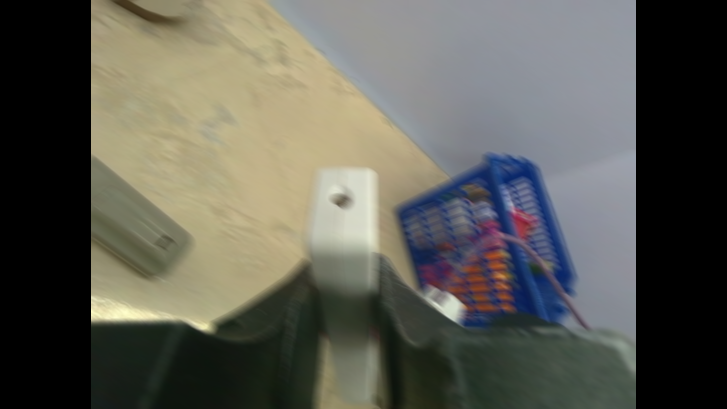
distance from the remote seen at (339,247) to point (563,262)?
About 0.825 meters.

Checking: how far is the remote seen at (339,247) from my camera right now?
About 0.092 meters.

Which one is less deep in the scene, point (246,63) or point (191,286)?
Point (191,286).

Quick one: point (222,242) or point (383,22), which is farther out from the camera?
Point (383,22).

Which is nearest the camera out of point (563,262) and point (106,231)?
Point (106,231).

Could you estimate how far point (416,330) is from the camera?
About 0.071 meters.

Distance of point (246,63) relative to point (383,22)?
About 0.264 meters.

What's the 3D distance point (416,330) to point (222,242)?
About 0.323 meters.

